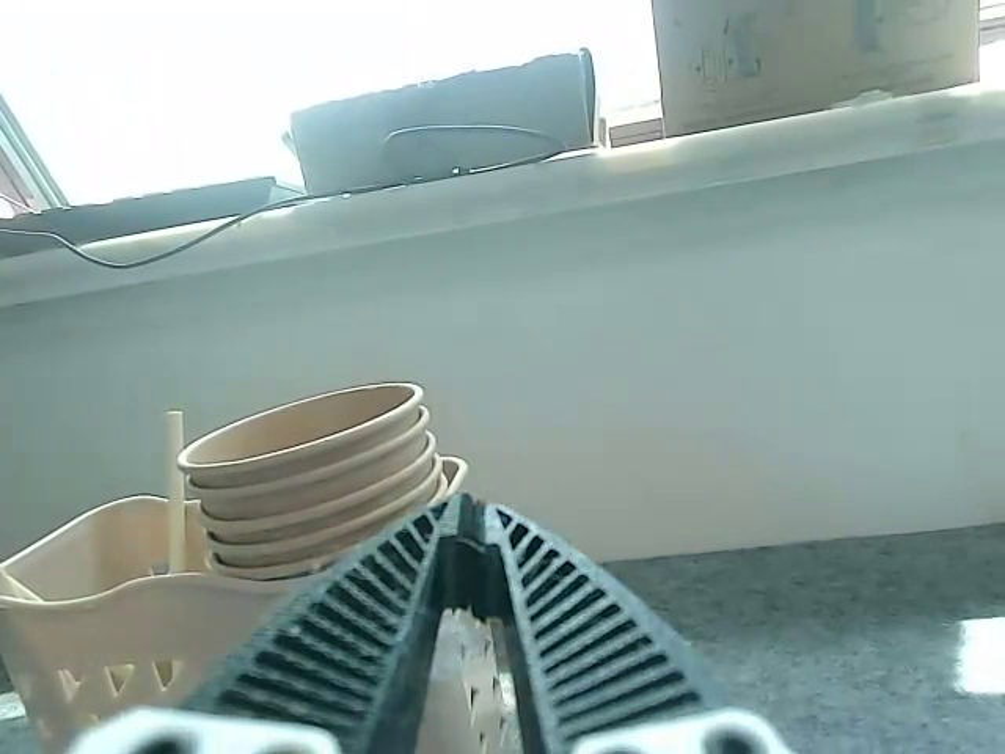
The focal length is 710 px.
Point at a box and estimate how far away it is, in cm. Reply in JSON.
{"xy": [741, 62], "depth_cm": 45.6}
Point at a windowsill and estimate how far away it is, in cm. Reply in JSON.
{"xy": [961, 117], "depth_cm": 38.8}
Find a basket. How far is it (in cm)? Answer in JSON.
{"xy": [105, 635], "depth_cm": 20.5}
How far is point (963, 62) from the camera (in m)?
0.427
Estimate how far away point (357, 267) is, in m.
0.480
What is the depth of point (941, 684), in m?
0.332
